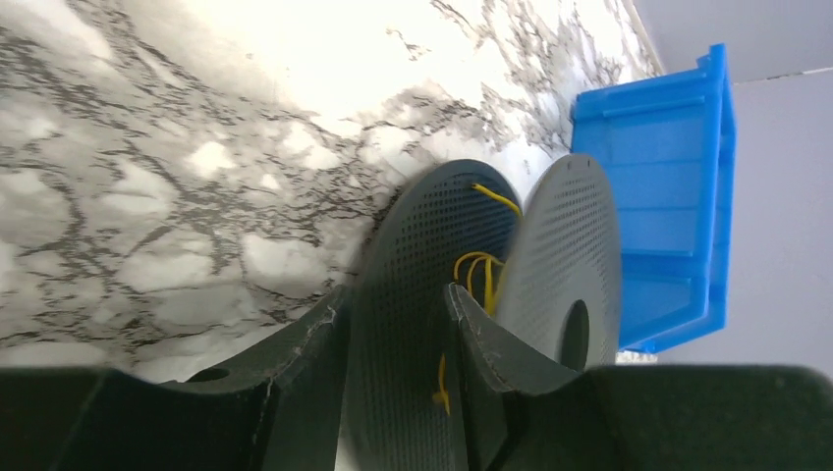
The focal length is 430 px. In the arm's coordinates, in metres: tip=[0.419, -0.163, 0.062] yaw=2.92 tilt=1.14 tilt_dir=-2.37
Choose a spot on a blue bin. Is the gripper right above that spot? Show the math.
Blue bin: pixel (654, 123)
Going straight down, the gripper lands at: (316, 285)
Offset right in the picture ≈ 0.265 m
Offset up in the picture ≈ 0.110 m
Picture right, in the arm's axes = (cos(yaw), sin(yaw)) = (cos(2.92), sin(2.92)) = (-0.976, 0.220)
Picture up, in the arm's axes = (-sin(yaw), cos(yaw)) = (-0.220, -0.976)
Move = offset right * picture right + offset up * picture up = 0.265 * (-0.976, 0.220) + 0.110 * (-0.220, -0.976) = (-0.283, -0.049) m
New position = tip + move = (0.419, -0.163) + (-0.283, -0.049) = (0.136, -0.212) m
Distance to move = sqrt((-0.283)^2 + (-0.049)^2) = 0.287 m
Lined up (within 0.02 m)? 0.287 >= 0.02, so no
